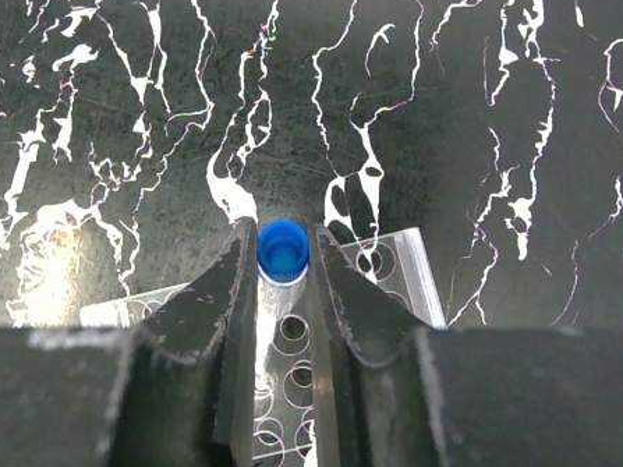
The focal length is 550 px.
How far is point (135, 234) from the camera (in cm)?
24.7
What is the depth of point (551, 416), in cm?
3.1
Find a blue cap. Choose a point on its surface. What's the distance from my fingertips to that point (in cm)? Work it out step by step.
Where the fingertips would meet: pixel (283, 236), depth ≈ 14.9 cm
Blue cap: pixel (282, 248), depth ≈ 13.5 cm
Forward = object depth - fingertip depth = 13.5 - 14.9 = -1.4 cm
Right of the fingertips ≈ 0.0 cm
Down from the fingertips ≈ 0.1 cm
Total distance = √(forward² + right² + down²) = √((-1.4)² + 0.0² + 0.1²) = 1.4 cm
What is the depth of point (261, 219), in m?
0.245
